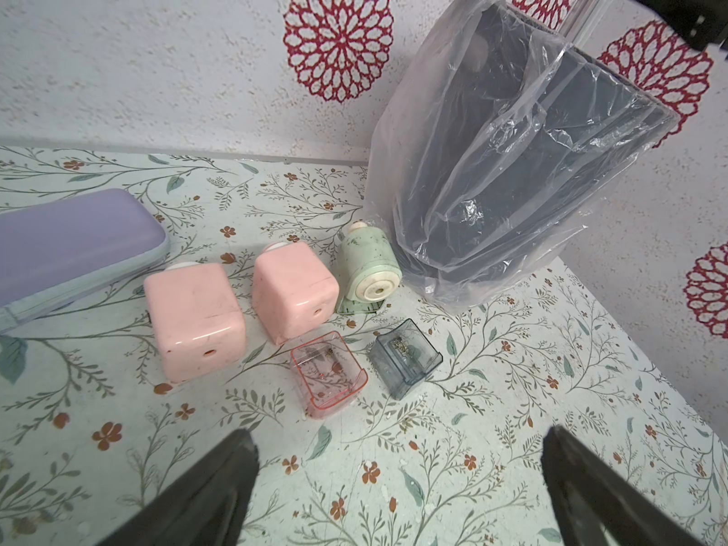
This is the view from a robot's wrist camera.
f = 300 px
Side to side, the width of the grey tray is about 6.1cm.
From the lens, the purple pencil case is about 23.9cm away.
